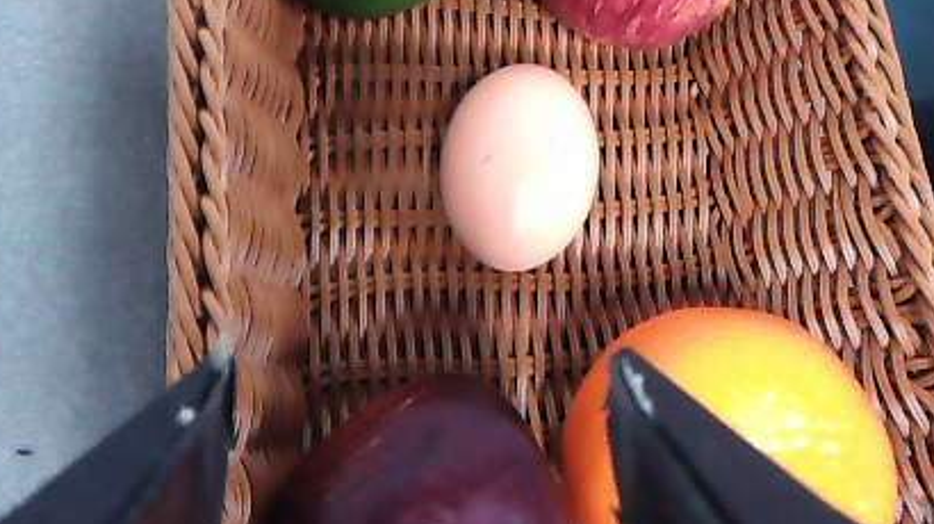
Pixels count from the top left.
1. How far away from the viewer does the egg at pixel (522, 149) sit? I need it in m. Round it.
Around 0.27 metres.
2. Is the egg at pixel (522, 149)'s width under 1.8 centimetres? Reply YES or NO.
NO.
